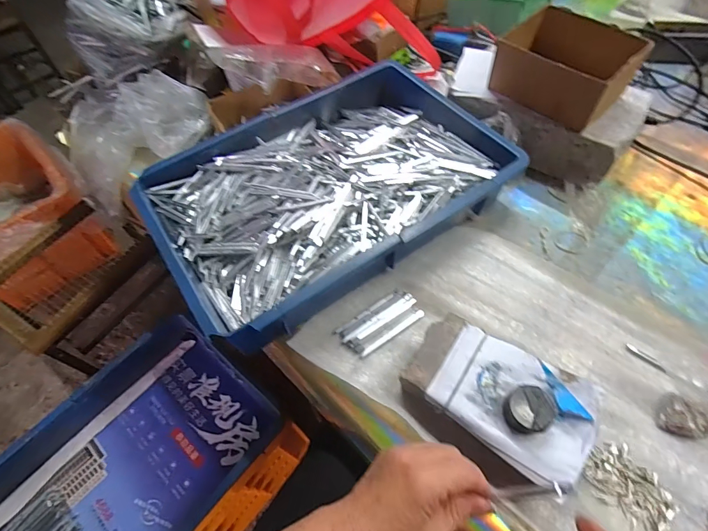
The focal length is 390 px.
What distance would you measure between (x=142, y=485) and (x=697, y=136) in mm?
987

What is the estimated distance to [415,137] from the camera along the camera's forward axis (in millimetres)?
548

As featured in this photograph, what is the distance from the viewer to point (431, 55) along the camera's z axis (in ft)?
2.085

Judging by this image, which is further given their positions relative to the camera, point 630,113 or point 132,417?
point 132,417

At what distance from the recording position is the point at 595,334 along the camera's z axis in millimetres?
427

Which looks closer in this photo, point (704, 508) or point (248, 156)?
point (704, 508)

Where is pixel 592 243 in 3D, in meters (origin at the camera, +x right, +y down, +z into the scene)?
(0.303, -0.028, 0.493)

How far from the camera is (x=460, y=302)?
446 millimetres

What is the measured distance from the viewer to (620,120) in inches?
19.49

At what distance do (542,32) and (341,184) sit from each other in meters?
0.344

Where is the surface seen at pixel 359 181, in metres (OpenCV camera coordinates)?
(0.007, -0.108, 0.498)

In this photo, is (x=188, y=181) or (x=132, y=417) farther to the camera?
(x=132, y=417)

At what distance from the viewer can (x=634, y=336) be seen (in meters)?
0.424

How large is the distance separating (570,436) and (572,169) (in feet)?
1.162

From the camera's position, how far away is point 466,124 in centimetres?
52.9

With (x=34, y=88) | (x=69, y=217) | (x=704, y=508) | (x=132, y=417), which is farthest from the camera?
(x=34, y=88)

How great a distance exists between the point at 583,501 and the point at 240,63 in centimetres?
67.1

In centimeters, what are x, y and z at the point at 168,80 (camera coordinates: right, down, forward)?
(-28.7, -28.7, 60.1)

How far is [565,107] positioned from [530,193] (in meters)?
0.115

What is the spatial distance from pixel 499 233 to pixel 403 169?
0.154m

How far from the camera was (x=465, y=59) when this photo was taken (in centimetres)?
55.8

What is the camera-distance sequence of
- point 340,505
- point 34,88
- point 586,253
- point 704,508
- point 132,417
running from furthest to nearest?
point 34,88 > point 132,417 > point 586,253 > point 704,508 > point 340,505

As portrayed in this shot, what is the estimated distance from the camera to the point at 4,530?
0.550 metres
